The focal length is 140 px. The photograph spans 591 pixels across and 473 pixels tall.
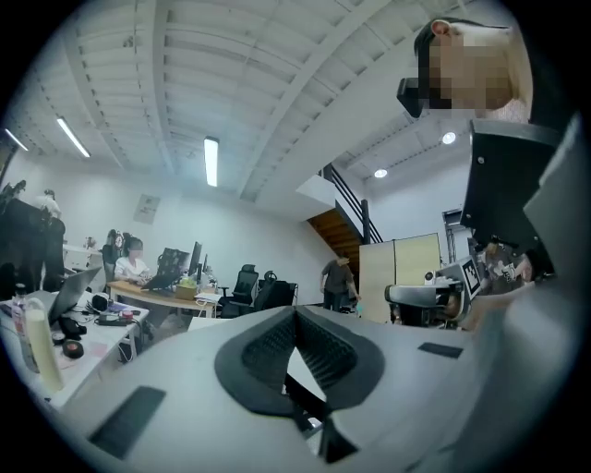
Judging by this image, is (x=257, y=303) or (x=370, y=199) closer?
(x=257, y=303)

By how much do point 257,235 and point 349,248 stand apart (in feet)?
11.264

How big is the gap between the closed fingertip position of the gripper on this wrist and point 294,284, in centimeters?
371.4

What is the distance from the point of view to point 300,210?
12.795ft

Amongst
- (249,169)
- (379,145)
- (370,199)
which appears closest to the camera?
(249,169)

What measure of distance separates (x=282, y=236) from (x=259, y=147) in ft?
9.500

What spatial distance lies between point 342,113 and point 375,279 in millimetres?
3674

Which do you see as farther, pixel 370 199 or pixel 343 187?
pixel 370 199

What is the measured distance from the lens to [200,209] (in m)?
3.203

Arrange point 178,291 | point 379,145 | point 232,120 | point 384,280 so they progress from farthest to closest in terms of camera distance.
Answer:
point 379,145 → point 384,280 → point 232,120 → point 178,291

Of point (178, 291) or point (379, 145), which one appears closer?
point (178, 291)

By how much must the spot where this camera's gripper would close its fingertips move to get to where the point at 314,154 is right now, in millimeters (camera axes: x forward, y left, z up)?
(1861, -226, 1329)

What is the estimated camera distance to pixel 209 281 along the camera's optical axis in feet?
6.094

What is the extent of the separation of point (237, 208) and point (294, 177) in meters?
2.154

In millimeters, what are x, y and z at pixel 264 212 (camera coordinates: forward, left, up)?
(4305, 1104, 787)

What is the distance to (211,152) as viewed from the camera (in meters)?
1.717

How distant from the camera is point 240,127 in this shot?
1.809 metres

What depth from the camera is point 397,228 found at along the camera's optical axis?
5987mm

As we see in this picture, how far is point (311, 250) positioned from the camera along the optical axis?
5.095m

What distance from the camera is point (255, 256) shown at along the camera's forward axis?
12.709ft

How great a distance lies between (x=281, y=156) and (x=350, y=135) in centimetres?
146.0

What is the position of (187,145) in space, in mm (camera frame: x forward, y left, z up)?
(2035, 2221, 1823)

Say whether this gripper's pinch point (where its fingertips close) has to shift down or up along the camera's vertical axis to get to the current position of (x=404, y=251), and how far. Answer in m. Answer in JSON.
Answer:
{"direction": "down", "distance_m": 0.308}

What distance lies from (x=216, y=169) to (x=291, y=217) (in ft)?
9.097

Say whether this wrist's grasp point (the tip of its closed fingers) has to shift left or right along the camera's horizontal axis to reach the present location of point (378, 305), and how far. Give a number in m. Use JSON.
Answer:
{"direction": "right", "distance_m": 2.035}

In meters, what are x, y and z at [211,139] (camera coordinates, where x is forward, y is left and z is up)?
(1.506, 1.210, 1.356)

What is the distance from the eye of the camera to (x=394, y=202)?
6.276 m
